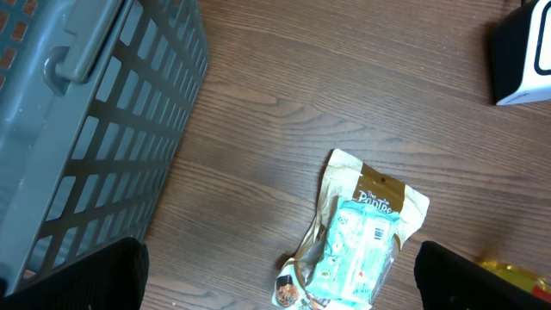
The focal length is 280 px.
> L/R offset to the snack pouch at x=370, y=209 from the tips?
right: 11.7 centimeters
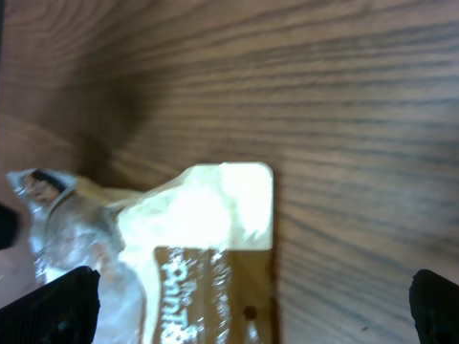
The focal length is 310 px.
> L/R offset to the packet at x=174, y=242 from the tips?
left: 4.9 centimeters
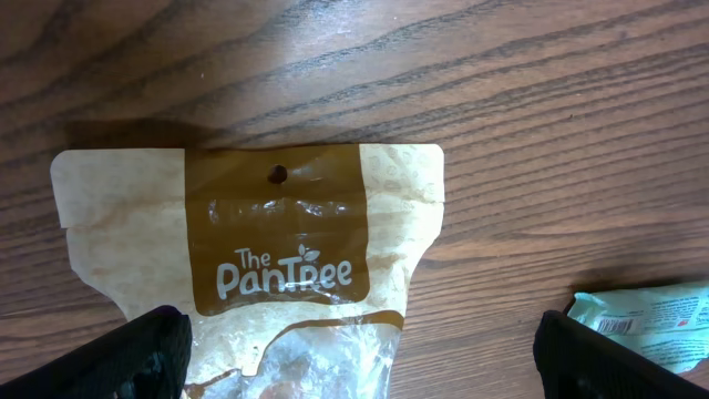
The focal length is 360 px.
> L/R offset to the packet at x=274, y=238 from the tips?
left: 3.1 centimeters
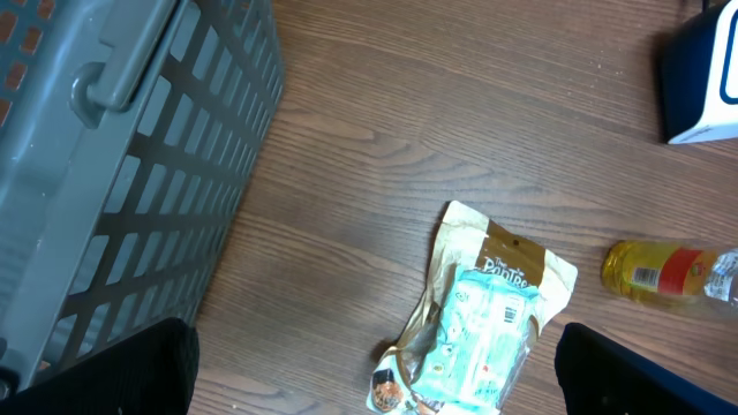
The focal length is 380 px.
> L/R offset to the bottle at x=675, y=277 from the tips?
right: 25.6 centimeters
